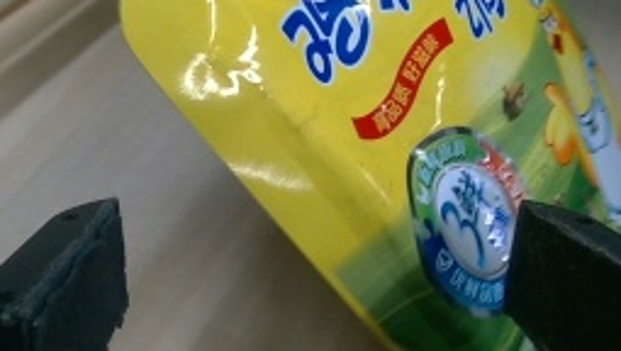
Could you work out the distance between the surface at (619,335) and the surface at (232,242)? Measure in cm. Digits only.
10.8

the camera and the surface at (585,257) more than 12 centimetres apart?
No

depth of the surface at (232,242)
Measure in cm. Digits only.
15.9

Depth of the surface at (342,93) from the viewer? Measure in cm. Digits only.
11.2

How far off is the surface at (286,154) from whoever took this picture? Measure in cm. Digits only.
10.5

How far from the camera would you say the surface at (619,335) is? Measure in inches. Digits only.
2.9

